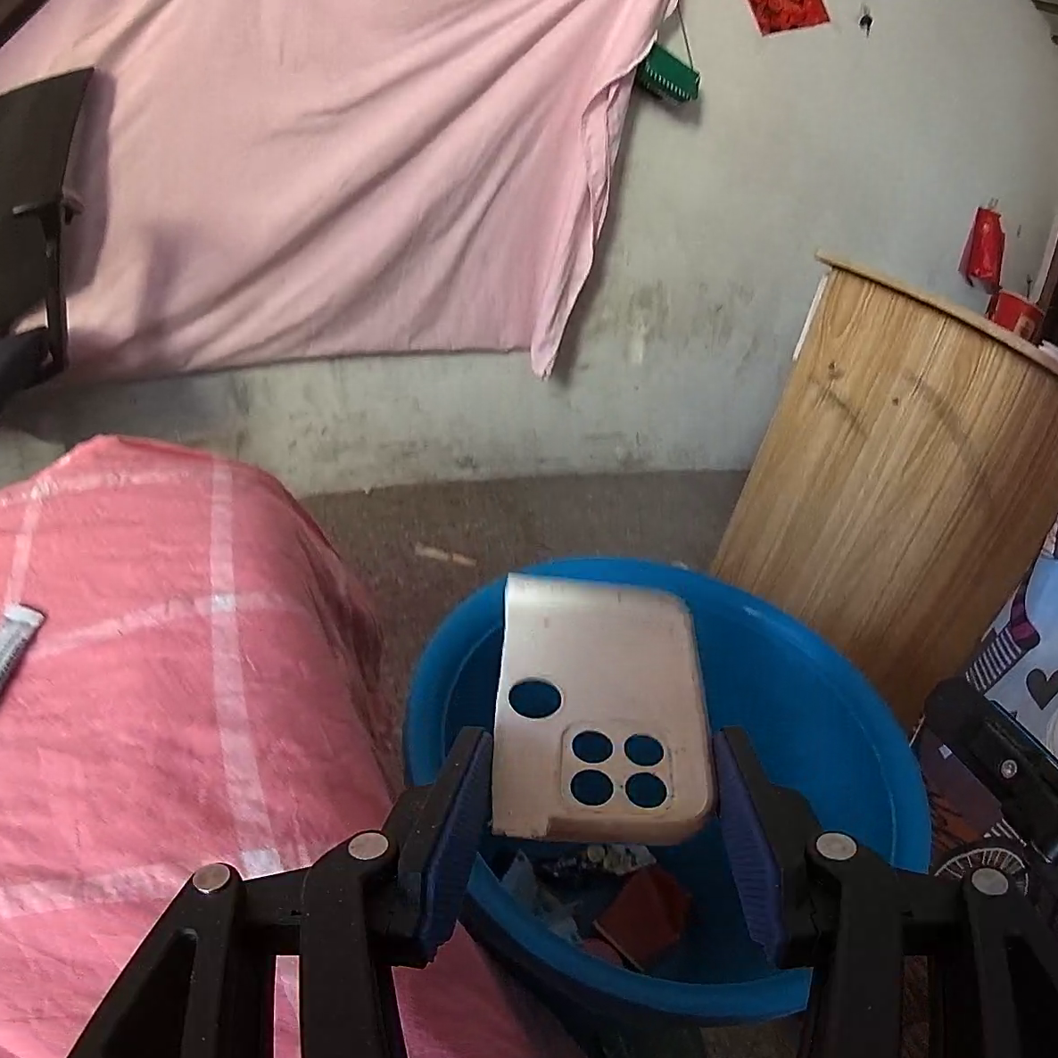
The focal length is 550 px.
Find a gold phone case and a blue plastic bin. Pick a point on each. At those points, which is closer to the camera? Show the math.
Gold phone case: pixel (594, 703), depth ≈ 12.5 cm
Blue plastic bin: pixel (828, 703), depth ≈ 31.6 cm
Depths: 12.5 < 31.6
Closer: gold phone case
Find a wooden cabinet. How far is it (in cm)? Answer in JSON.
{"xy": [906, 483], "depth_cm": 52.0}
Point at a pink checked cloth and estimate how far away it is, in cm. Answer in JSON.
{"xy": [129, 697], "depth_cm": 12.2}
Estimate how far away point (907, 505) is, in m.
0.53
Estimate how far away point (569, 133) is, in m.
0.79
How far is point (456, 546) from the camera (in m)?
1.10
